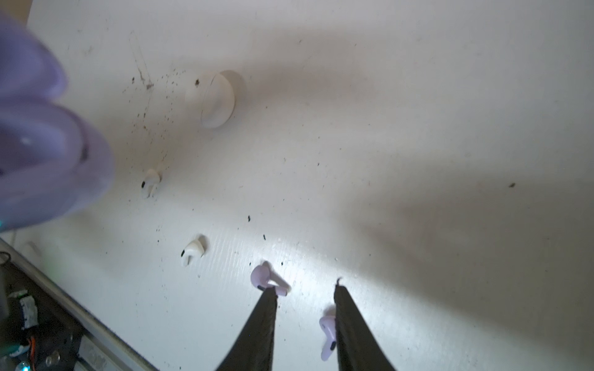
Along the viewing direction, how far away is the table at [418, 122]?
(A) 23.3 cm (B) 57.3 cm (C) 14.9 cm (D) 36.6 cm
C

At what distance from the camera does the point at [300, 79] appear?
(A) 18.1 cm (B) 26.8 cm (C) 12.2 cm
A

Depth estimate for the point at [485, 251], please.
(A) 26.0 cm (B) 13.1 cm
B

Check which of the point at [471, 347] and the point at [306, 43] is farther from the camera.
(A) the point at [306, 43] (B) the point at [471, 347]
A

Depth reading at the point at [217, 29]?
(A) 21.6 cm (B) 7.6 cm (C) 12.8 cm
A

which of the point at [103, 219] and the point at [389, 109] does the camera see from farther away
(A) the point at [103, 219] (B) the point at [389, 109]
A

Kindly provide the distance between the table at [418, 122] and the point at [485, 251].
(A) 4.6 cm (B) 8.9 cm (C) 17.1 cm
B

